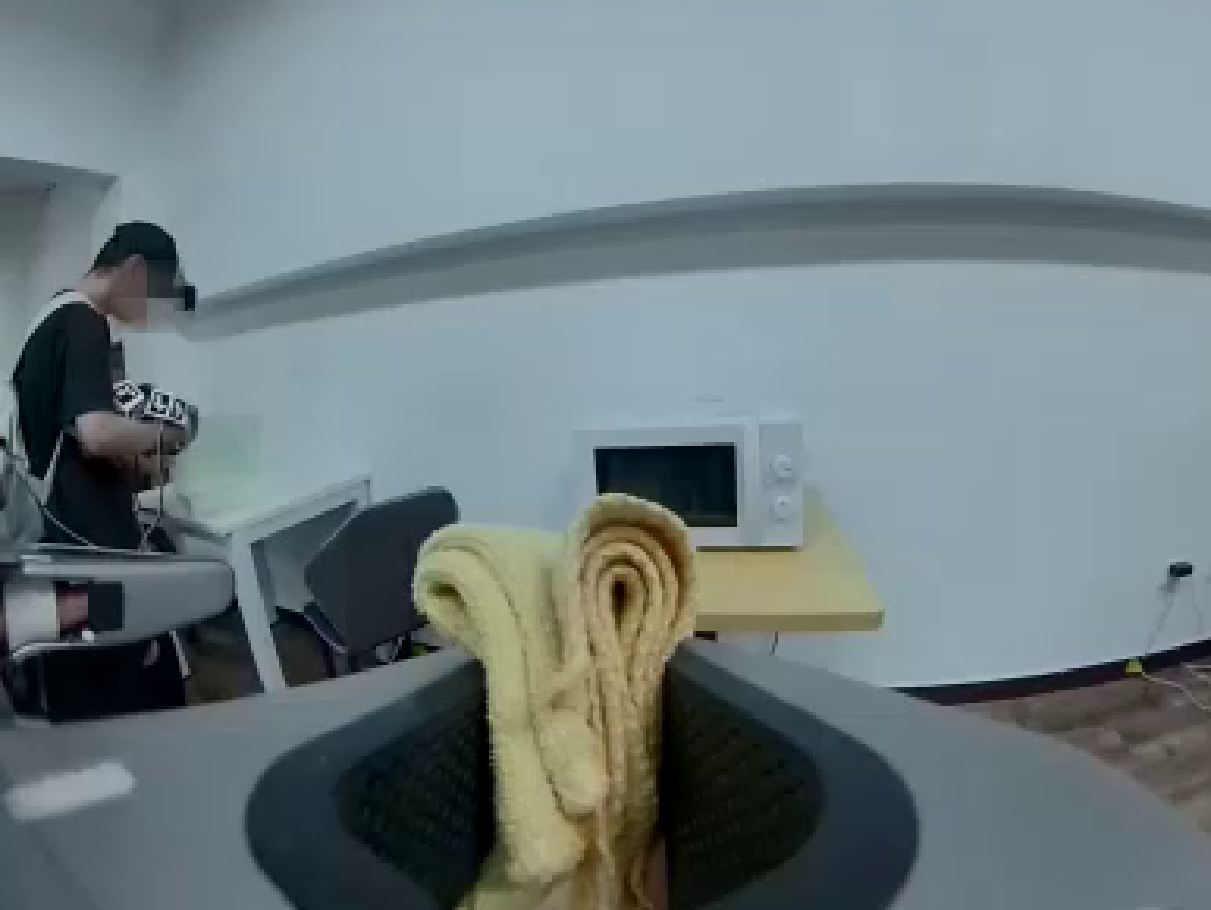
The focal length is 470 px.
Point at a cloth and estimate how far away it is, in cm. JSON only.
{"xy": [572, 622], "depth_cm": 8.9}
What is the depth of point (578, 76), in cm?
111.0
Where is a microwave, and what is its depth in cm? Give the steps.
Location: (732, 478)
Edge pixels: (585, 483), (804, 483)
Span in pixels = 804 - 585 = 219 px
Actual span ≈ 42.0 cm
Depth = focal length * actual span / span in pixels = 470 * 42.0 / 219 = 90.1 cm
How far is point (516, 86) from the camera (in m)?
1.162
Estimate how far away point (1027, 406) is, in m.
1.005
